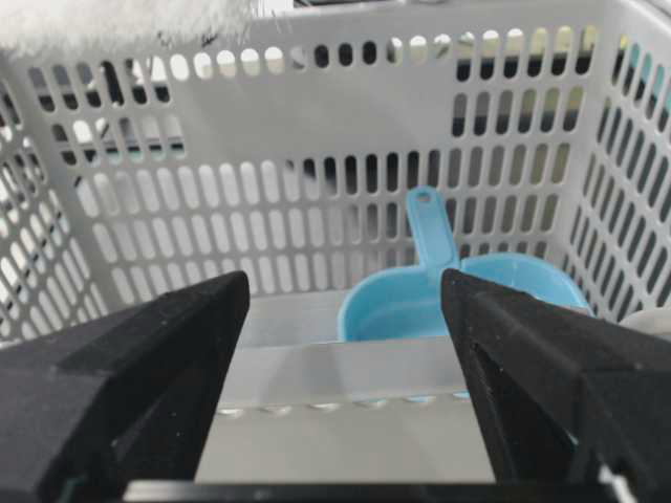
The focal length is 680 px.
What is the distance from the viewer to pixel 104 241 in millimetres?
550

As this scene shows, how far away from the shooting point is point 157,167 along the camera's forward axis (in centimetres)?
50.0

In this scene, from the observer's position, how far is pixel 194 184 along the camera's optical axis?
19.90 inches

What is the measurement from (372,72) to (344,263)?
0.507 ft

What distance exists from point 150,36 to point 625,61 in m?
0.308

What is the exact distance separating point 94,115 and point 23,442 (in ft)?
1.430

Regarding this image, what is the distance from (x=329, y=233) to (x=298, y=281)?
4.9cm

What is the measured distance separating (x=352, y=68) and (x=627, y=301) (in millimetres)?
240

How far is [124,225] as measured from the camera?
0.549m

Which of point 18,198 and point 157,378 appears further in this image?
point 18,198

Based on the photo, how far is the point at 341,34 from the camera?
0.444 meters

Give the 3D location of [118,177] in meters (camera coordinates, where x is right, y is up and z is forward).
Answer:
(-0.164, 0.065, 0.525)

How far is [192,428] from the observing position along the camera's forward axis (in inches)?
4.85

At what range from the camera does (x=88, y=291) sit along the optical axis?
53.1 centimetres

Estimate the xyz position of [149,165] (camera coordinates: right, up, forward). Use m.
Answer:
(-0.134, 0.071, 0.500)

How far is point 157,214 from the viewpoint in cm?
52.1

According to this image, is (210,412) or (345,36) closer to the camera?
(210,412)

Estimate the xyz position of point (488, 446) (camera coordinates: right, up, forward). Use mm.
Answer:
(29, -34, 124)

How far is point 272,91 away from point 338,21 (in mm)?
66

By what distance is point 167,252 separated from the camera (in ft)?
1.818

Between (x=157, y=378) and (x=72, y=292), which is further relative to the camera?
(x=72, y=292)
